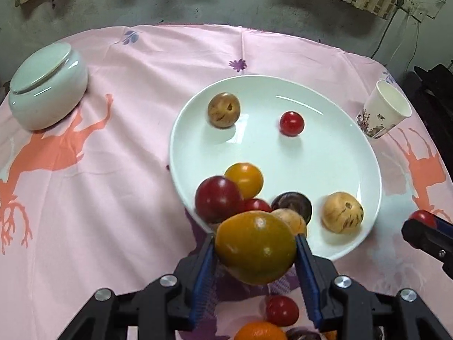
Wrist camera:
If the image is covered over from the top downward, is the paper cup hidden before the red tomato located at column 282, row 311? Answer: yes
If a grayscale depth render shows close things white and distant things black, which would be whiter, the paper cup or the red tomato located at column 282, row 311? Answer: the red tomato
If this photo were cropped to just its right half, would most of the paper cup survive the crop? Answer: yes
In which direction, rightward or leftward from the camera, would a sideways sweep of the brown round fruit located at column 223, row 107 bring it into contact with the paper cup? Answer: rightward
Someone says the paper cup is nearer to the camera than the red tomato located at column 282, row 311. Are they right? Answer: no
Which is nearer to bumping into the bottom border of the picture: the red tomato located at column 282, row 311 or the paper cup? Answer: the red tomato
